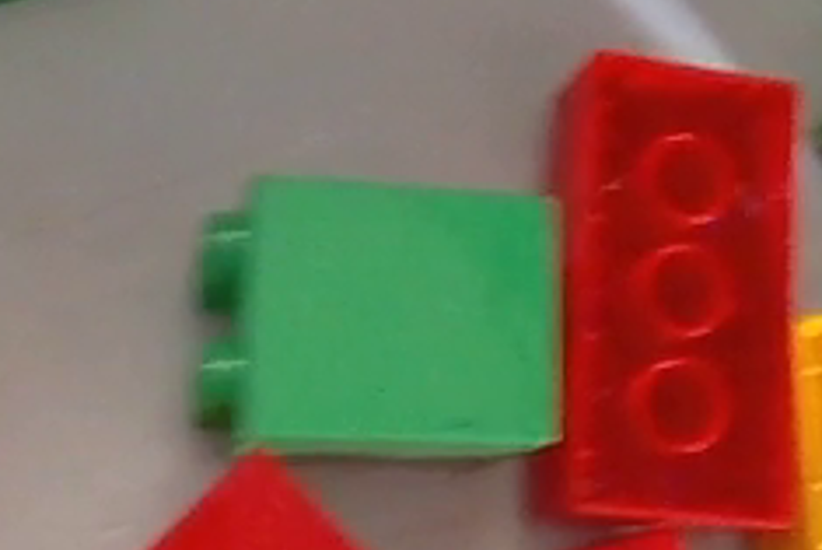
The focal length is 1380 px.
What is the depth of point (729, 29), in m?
0.222
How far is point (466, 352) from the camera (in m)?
0.169
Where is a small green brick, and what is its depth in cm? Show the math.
Position in the image: (393, 313)
Opposite edges: (229, 318), (557, 318)
Size in pixels = 557 - 229 = 328 px
Actual size ~ 4.0 cm
Distance from the camera = focal length * actual size / size in pixels = 1380 * 4.0 / 328 = 16.8 cm
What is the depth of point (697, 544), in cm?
20.4
